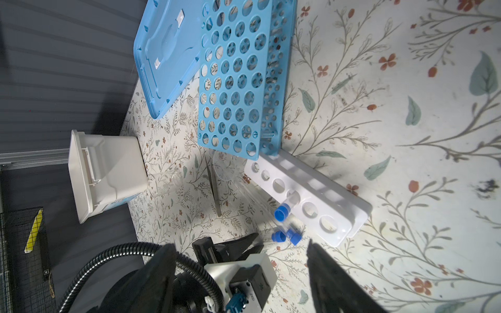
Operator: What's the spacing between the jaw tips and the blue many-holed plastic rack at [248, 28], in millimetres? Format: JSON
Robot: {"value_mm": 224}
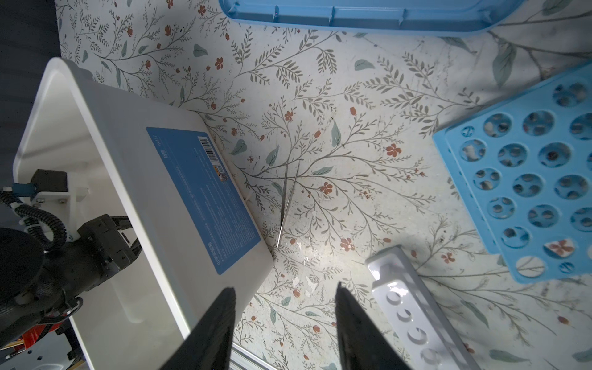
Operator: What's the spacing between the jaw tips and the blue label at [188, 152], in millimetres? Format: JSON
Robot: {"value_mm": 229}
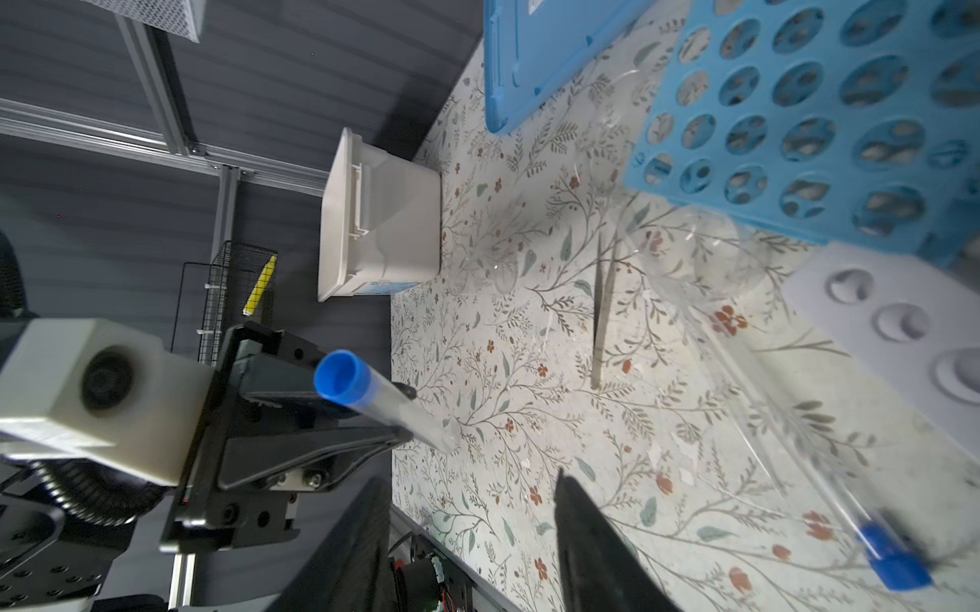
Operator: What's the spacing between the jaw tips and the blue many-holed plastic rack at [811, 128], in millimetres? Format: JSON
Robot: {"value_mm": 186}
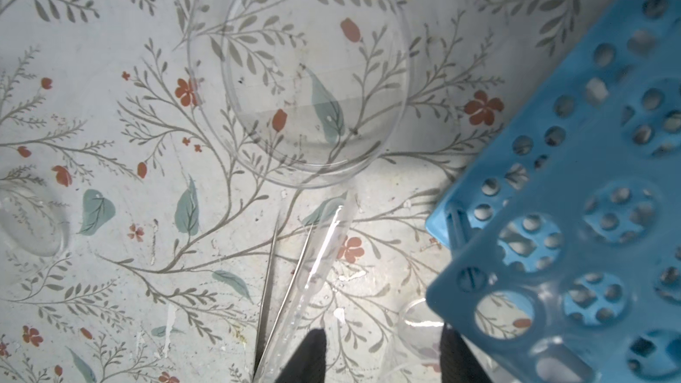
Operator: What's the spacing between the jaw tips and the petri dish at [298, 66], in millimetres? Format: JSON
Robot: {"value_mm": 110}
